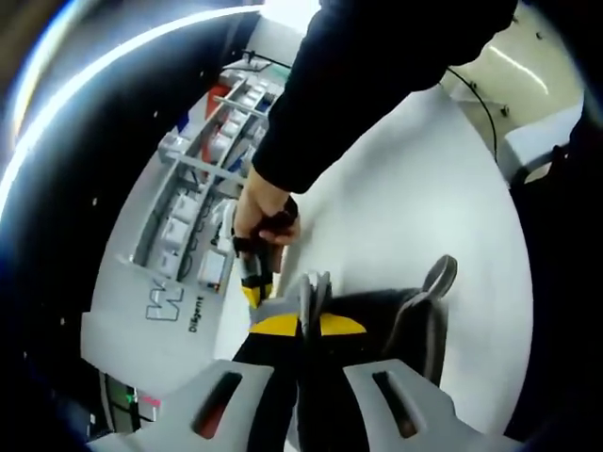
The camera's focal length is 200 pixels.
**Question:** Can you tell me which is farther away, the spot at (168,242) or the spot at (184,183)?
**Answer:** Checking the spot at (168,242) against the spot at (184,183), the farther from the camera turns out to be the spot at (184,183).

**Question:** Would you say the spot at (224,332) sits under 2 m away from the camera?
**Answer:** Yes.

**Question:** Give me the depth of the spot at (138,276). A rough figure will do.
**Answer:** Seen from the camera, the spot at (138,276) lies at a depth of 1.9 m.

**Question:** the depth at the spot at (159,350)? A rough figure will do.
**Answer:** The range from the camera to the spot at (159,350) is 1.7 m.

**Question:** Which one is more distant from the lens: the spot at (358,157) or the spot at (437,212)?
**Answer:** Of the spot at (358,157) and the spot at (437,212), the more distant from the viewpoint is the spot at (358,157).

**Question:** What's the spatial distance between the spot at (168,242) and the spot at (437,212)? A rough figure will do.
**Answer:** The straight-line distance between the spot at (168,242) and the spot at (437,212) is 2.4 m.

